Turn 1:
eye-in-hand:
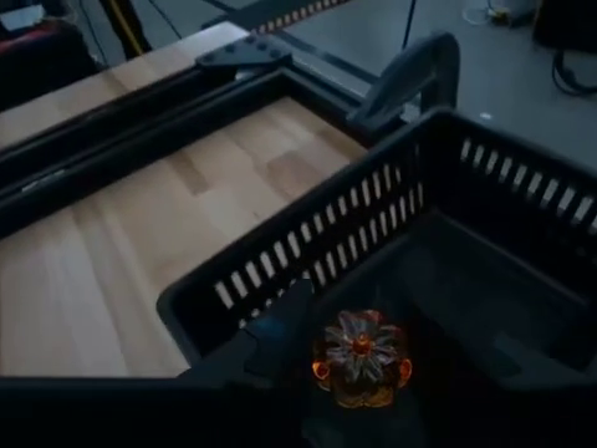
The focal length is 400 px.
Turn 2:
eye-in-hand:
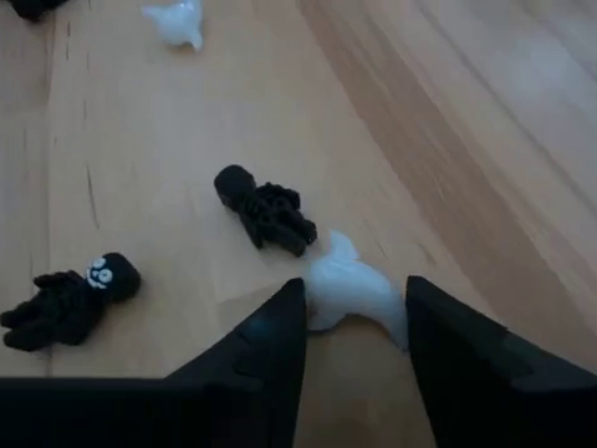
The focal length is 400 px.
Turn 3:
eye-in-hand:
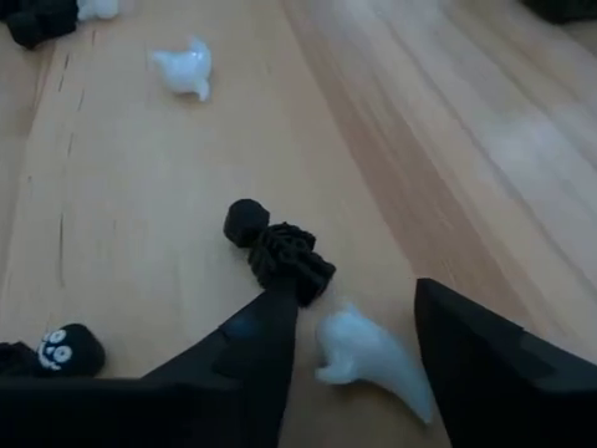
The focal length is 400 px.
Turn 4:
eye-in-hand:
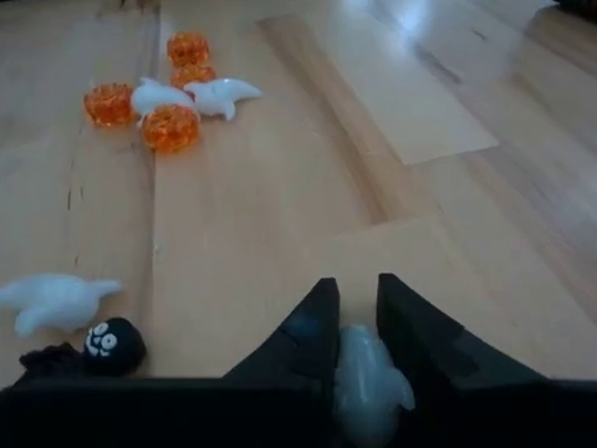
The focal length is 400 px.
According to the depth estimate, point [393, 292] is 9.3 cm from the camera.
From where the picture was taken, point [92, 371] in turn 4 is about 8.5 cm away.
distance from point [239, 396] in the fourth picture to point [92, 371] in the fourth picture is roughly 6.4 cm
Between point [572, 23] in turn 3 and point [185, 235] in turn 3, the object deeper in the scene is point [572, 23] in turn 3.
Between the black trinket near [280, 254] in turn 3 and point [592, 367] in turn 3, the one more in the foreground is point [592, 367] in turn 3.
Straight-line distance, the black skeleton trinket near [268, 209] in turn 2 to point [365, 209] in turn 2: 3.0 cm.
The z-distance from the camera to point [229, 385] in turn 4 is 3.6 cm.
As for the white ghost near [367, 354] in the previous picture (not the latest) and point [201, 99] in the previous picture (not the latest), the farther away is point [201, 99] in the previous picture (not the latest).
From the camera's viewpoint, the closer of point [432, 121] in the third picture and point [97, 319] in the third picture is point [97, 319] in the third picture.
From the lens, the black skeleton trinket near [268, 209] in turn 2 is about 11.7 cm away.
